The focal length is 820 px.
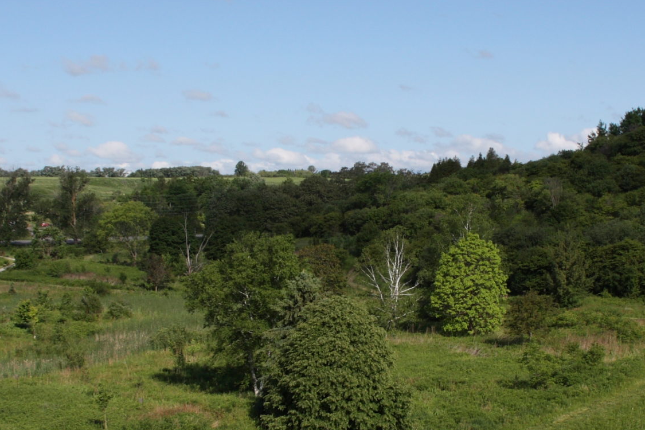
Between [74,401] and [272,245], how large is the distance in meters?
9.50

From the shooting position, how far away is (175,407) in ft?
91.1

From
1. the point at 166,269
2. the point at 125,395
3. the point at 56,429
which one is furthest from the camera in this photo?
the point at 166,269

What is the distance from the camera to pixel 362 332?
23.5 meters

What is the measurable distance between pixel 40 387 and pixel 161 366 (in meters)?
7.24

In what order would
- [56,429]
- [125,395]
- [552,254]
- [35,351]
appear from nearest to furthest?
[56,429]
[125,395]
[35,351]
[552,254]

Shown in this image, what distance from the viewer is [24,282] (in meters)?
70.6

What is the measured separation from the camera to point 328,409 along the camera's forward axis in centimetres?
2246

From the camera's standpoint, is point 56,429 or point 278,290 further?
point 278,290

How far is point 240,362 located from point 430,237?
40.1 metres

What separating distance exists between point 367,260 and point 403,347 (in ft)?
58.2

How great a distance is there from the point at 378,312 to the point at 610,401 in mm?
11458

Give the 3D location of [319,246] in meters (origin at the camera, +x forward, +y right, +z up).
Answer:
(64.96, -0.11, -2.62)

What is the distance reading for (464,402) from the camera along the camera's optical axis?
91.6ft

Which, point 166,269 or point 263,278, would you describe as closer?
point 263,278

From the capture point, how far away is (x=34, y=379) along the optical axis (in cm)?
3306

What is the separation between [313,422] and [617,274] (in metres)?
42.9

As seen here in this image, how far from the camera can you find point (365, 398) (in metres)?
22.3

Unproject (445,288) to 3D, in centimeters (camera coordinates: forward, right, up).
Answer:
(4720, 719, -431)

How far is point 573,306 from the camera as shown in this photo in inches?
2139

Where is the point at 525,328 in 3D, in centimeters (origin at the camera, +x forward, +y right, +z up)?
(4229, 1072, -604)

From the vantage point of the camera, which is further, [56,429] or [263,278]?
[263,278]

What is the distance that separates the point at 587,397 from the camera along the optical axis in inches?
1105
